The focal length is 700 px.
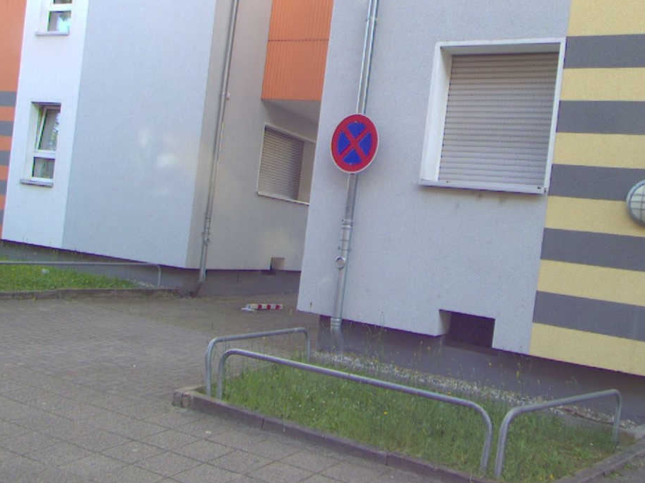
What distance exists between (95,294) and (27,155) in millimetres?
4587

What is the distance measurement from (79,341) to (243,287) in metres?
6.33

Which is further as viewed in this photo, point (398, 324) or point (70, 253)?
point (70, 253)

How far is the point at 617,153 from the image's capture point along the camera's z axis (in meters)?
5.92

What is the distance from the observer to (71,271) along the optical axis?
1258 centimetres

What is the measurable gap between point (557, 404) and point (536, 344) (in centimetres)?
54

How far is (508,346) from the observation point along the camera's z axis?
630 centimetres

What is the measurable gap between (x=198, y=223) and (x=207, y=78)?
236cm

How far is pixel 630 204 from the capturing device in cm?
578

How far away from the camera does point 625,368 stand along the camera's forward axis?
5775 mm

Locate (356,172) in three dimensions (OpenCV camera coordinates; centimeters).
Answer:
(35, -68, 711)

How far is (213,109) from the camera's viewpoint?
12.2 m

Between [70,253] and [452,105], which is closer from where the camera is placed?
[452,105]

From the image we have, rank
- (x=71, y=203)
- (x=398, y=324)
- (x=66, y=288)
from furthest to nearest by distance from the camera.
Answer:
1. (x=71, y=203)
2. (x=66, y=288)
3. (x=398, y=324)

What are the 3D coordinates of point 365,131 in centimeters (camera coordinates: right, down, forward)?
(44, -107, 706)

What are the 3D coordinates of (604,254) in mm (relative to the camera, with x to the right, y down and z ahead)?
(2435, 108, 5902)

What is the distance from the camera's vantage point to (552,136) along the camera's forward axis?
6.22m

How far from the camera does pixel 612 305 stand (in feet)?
19.2

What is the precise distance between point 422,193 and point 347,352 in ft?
5.91

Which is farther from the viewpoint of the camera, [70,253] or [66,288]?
[70,253]

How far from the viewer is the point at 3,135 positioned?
46.7ft

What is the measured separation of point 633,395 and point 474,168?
2527mm

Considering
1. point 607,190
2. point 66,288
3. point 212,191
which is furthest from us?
point 212,191
